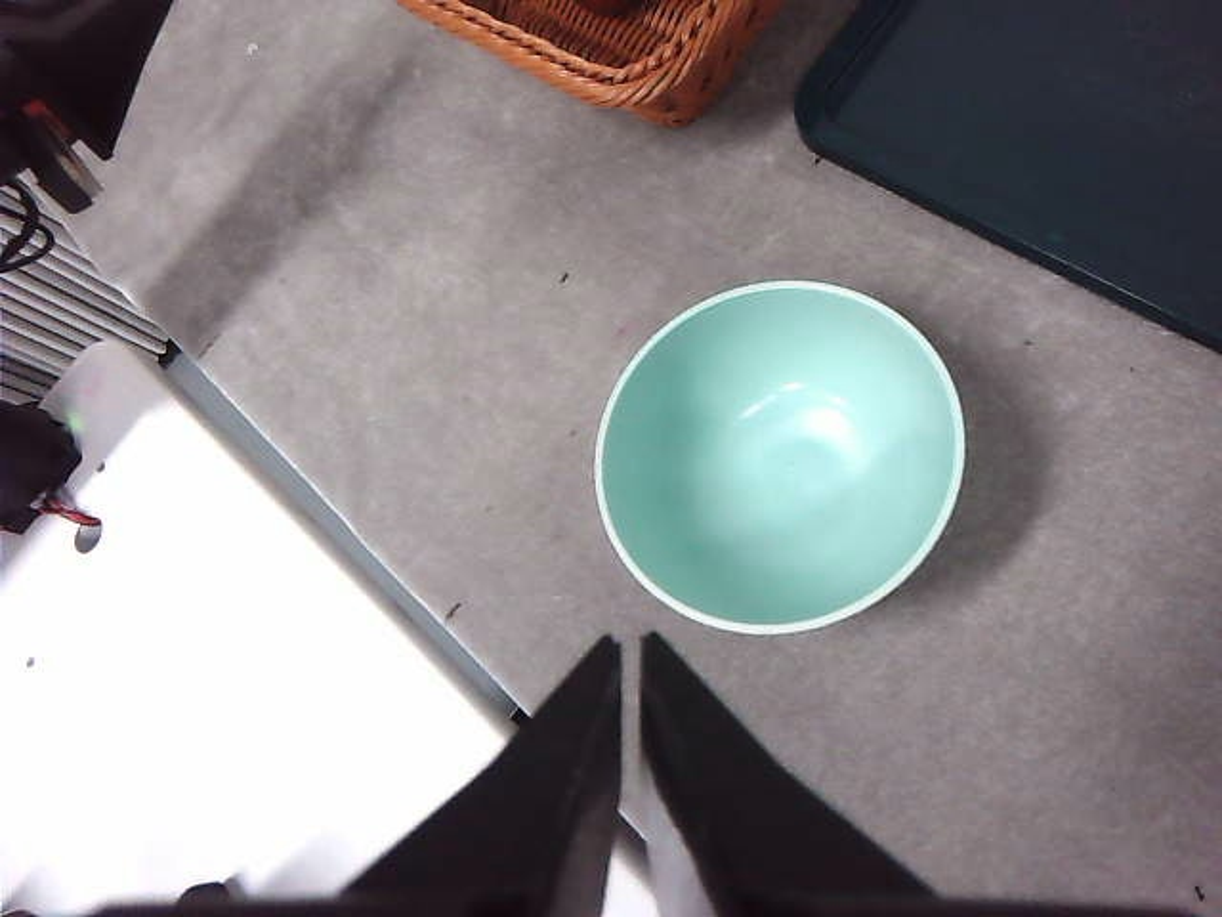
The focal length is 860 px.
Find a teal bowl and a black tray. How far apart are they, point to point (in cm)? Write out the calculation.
Teal bowl: at (778, 459), depth ≈ 33.3 cm
Black tray: at (1054, 125), depth ≈ 33.1 cm
Gap across the image ≈ 16.5 cm
Depth gap = 33.3 - 33.1 = 0.2 cm
Distance = √(gap across the image² + depth gap²) = √(16.5² + 0.2²) = 16.5 cm
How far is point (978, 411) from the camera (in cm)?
31.3
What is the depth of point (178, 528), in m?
0.437
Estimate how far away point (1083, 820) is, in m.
0.264
